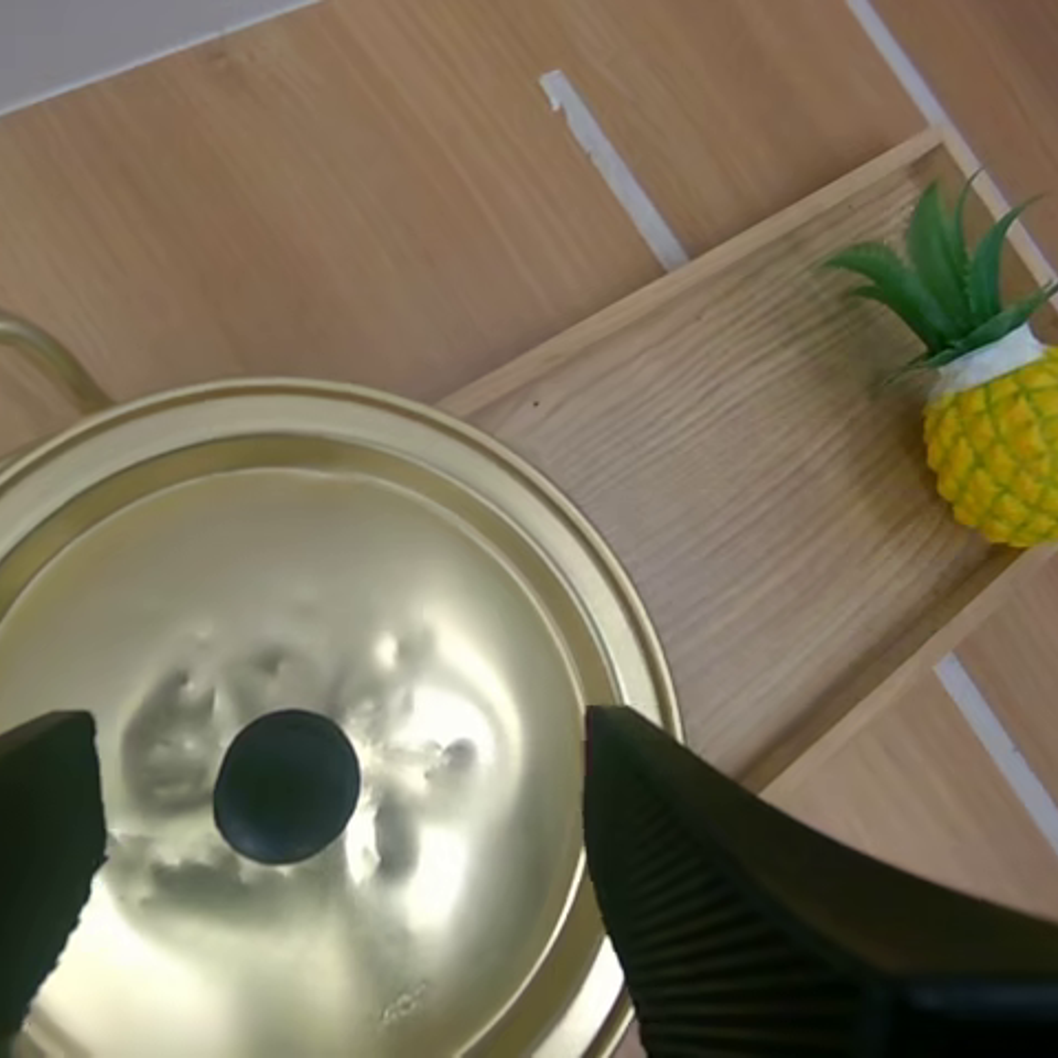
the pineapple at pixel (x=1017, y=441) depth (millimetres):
275
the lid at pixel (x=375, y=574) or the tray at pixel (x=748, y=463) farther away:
tray
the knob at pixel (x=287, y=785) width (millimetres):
27
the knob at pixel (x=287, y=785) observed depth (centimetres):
15
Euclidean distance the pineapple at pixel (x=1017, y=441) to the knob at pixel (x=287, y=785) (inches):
10
